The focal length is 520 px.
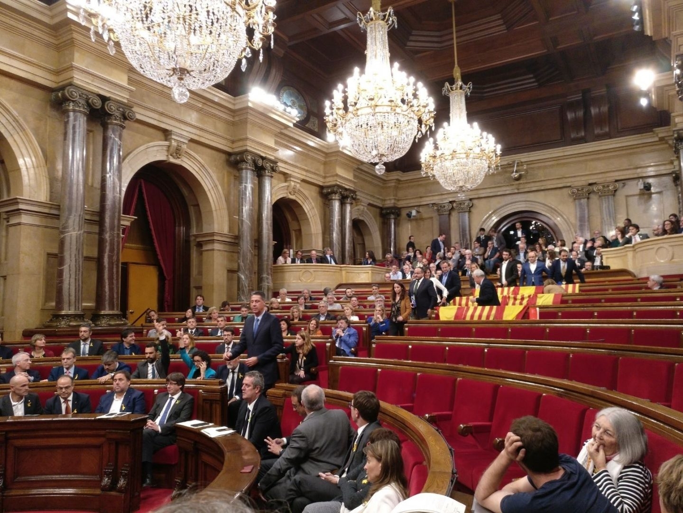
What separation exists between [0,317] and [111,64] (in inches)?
168

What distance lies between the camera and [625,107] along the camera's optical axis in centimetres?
1399

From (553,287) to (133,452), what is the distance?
549 cm

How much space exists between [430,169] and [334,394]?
7.89 metres

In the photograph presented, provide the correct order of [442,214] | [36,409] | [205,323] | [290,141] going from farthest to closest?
[442,214] > [290,141] > [205,323] > [36,409]

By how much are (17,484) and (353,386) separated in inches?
85.9

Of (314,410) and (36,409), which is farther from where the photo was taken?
(36,409)

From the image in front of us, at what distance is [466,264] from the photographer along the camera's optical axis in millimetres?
10492

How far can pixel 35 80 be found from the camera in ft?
25.5

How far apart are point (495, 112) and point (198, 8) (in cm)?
1216

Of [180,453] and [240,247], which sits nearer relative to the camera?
[180,453]

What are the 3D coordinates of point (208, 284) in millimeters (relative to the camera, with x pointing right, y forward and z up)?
(-2759, 10875, -582)

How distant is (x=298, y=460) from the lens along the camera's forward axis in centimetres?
264

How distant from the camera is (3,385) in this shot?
13.0 ft

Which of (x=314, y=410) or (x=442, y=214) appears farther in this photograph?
(x=442, y=214)

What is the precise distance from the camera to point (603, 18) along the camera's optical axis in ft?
38.3

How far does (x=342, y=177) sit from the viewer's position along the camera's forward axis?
14328 millimetres

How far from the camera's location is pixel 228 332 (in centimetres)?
502

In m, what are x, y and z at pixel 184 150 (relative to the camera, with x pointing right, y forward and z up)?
(-3.11, 10.33, 2.09)

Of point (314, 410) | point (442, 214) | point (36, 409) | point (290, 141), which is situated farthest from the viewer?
point (442, 214)

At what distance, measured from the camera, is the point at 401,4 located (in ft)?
35.4

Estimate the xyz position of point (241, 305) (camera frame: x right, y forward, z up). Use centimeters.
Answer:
(-187, 979, -92)

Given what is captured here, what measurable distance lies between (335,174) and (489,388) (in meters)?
11.7
